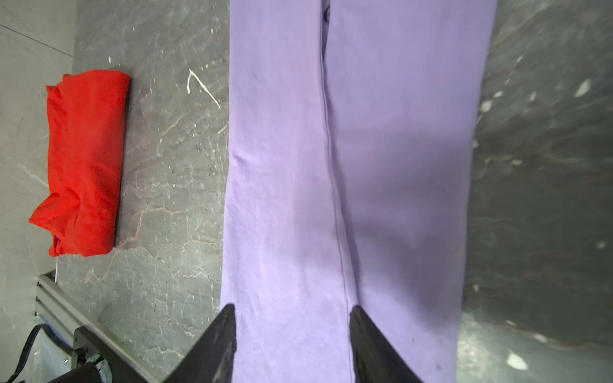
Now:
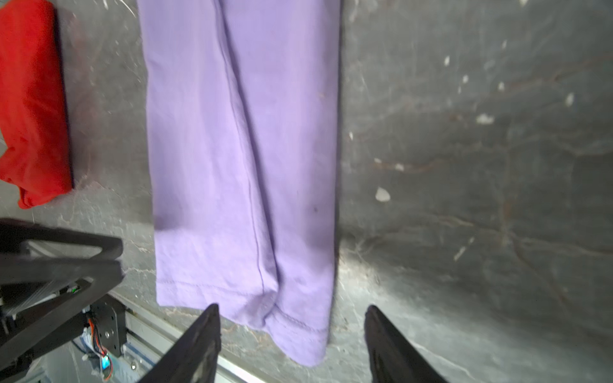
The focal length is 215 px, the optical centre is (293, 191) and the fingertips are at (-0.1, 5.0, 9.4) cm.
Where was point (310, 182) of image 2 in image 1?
[435, 337]
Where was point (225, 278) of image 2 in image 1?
out of view
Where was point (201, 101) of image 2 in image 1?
[294, 210]
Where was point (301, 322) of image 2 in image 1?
out of view
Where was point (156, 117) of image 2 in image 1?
[235, 210]
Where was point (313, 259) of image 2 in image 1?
out of view
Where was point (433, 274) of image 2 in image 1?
out of view
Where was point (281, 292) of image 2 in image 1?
out of view
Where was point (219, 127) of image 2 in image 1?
[314, 241]
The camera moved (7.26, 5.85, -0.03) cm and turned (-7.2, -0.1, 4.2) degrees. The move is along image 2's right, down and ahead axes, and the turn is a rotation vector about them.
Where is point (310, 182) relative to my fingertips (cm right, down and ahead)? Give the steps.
Same point in image 1: (435, 337)
Lens distortion: small
Corrected for the turn = (435, 337) rotated by (7.2, 0.1, -4.2) degrees = (434, 291)
Shift in x = 434 - 310 = 124 px
Pixels from centre = 434 - 293 = 141 px
Depth = (focal length * move right - pixels from centre * move ahead) / shift = (215 * 7.26 - 141 * (-0.03)) / 124 = (1560.9 - (-4.23)) / 124 = 1565.13 / 124 = 12.6 cm
Right of the camera = (x - centre x) * depth / focal length = (310 - 293) * 12.6 / 215 = 1.0 cm
Down from the camera = (y - centre y) * depth / focal length = (182 - 191) * 12.6 / 215 = -0.5 cm
From the fingertips = (right, down, depth) - fingertips = (1.0, -0.5, 12.6) - (-0.1, 5.0, 9.4) = (1.1, -5.5, 3.2) cm
Between the fingers? no
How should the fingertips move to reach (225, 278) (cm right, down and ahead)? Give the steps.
Same point in image 1: out of view, so can't triangulate
Estimated depth ~ 17.4 cm
Right of the camera ~ -5.5 cm
Down from the camera ~ 6.6 cm
From the fingertips = (right, down, depth) - fingertips = (-5.5, 6.6, 17.4) - (-0.1, 5.0, 9.4) = (-5.4, 1.6, 8.0) cm
Between the fingers? no
